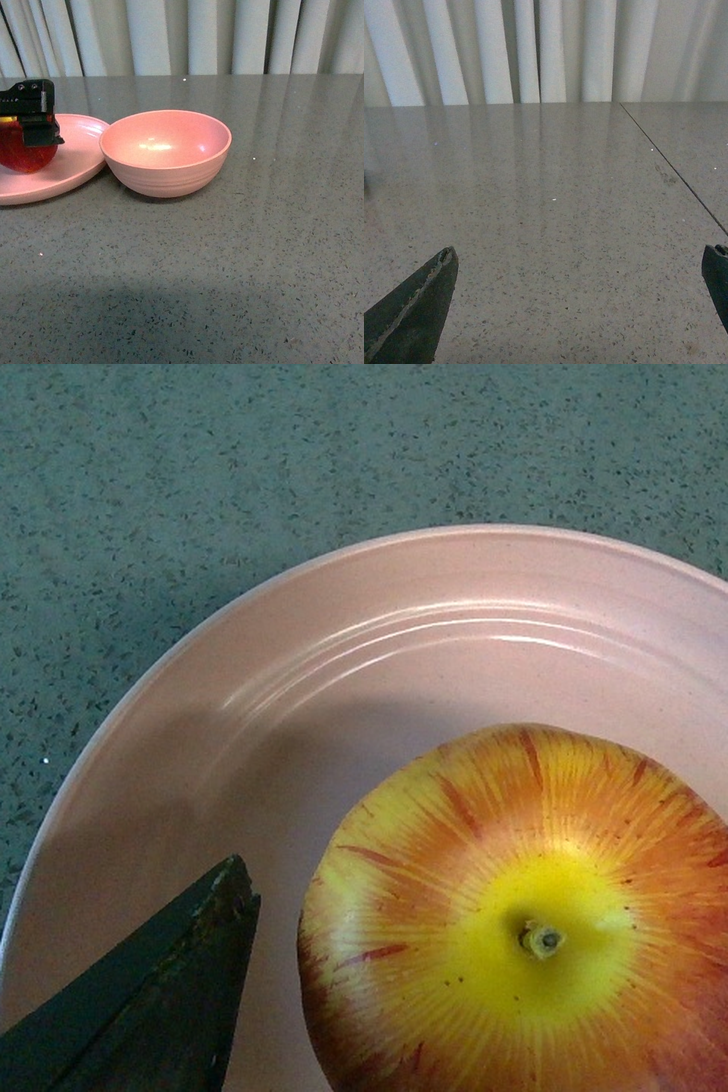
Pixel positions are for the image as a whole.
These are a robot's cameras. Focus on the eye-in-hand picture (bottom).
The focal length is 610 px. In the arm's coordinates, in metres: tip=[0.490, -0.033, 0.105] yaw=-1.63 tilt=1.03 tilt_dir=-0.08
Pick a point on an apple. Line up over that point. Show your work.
Apple: at (543, 933)
Where the gripper would land: (492, 864)
Gap right in the image ≈ 0.003 m
Gap up in the image ≈ -0.016 m
Image right, in the arm's axes = (cos(yaw), sin(yaw)) = (cos(-1.63), sin(-1.63)) = (-0.059, -0.998)
Image up, in the arm's axes = (-sin(yaw), cos(yaw)) = (0.998, -0.059)
Move = gap right * image right + gap up * image up = 0.003 * (-0.059, -0.998) + (-0.016) * (0.998, -0.059) = (-0.016, -0.002) m
Goal = tip + move = (0.490, -0.033) + (-0.016, -0.002) = (0.474, -0.035) m
Length of the move = sqrt((-0.016)^2 + (-0.002)^2) = 0.016 m
Already lined up (within 0.02 m)? 0.016 < 0.02, so yes
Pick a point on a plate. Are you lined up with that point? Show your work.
Plate: at (411, 652)
Where the gripper would land: (492, 864)
Gap right in the image ≈ -0.015 m
Gap up in the image ≈ 0.065 m
Image right, in the arm's axes = (cos(yaw), sin(yaw)) = (cos(-1.63), sin(-1.63)) = (-0.059, -0.998)
Image up, in the arm's axes = (-sin(yaw), cos(yaw)) = (0.998, -0.059)
Move = gap right * image right + gap up * image up = -0.015 * (-0.059, -0.998) + 0.065 * (0.998, -0.059) = (0.066, 0.011) m
Goal = tip + move = (0.490, -0.033) + (0.066, 0.011) = (0.556, -0.022) m
Length of the move = sqrt(0.066^2 + 0.011^2) = 0.067 m
Lined up (within 0.02 m)? 0.067 >= 0.02, so no
